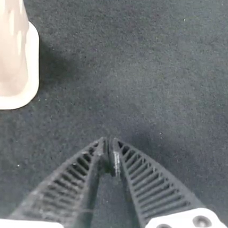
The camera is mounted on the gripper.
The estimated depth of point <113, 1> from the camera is 7.9 in.
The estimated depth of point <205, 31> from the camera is 8.1 in.
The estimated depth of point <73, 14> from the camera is 7.6 in.
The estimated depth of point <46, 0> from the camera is 7.6 in.
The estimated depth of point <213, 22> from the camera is 8.3 in.
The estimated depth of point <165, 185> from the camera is 3.8 in.
